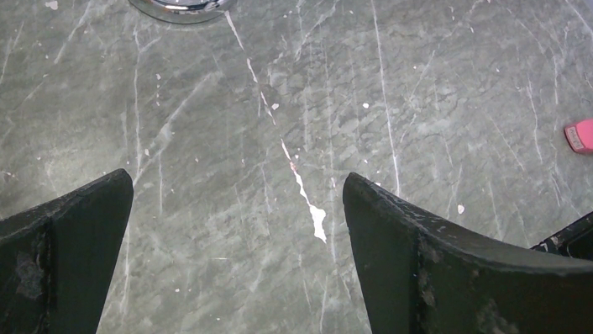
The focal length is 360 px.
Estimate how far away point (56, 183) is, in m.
0.326
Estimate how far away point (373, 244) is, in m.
0.111
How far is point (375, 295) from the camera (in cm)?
11.0
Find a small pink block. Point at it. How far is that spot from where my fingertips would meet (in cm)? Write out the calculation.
Where the fingertips would meet: at (236, 177), depth ≈ 14.9 cm
Small pink block: at (586, 135), depth ≈ 47.0 cm
Forward = object depth − fingertip depth = 47.0 − 14.9 = 32.1 cm
Right of the fingertips ≈ 44.6 cm
Down from the fingertips ≈ -1.6 cm
Distance = √(forward² + right² + down²) = √(32.1² + 44.6² + (-1.6)²) = 55.0 cm
